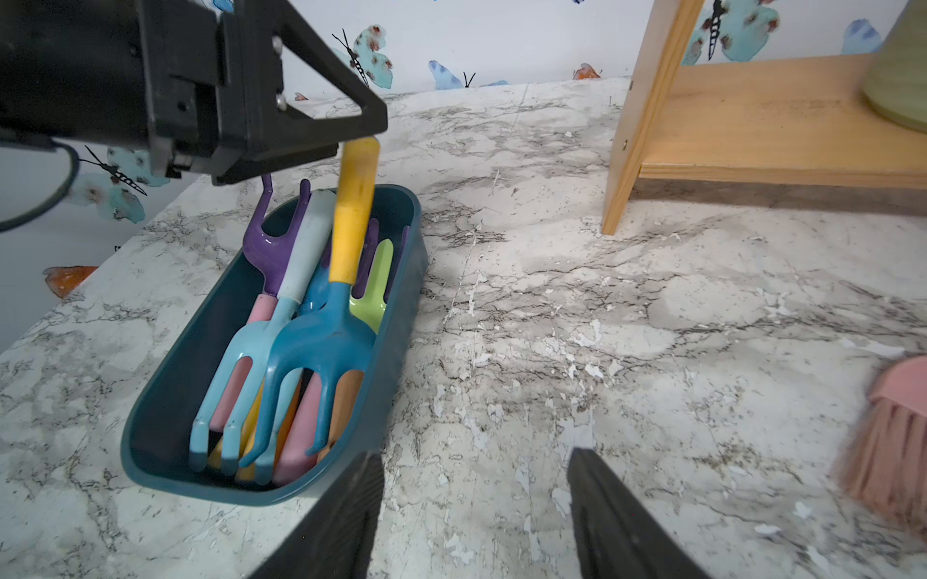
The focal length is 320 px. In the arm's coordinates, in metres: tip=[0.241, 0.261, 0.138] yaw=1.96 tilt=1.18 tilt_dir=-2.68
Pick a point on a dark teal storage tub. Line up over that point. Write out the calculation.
Dark teal storage tub: at (156, 435)
Where the gripper would land: (507, 531)
Error right in the image: about -0.232 m
Error up in the image: about 0.048 m
Image right, in the arm's axes = (cos(yaw), sin(yaw)) = (cos(1.96), sin(1.96)) = (-0.379, 0.925)
Image up, in the arm's axes = (-sin(yaw), cos(yaw)) = (-0.925, -0.379)
Move = error right * image right + error up * image up = -0.232 * (-0.379, 0.925) + 0.048 * (-0.925, -0.379) = (0.044, -0.233) m
New position = tip + move = (0.241, 0.261) + (0.044, -0.233) = (0.285, 0.028) m
Length of the move = sqrt(0.044^2 + (-0.233)^2) = 0.237 m
Already lined up (within 0.02 m)? 0.237 >= 0.02, so no
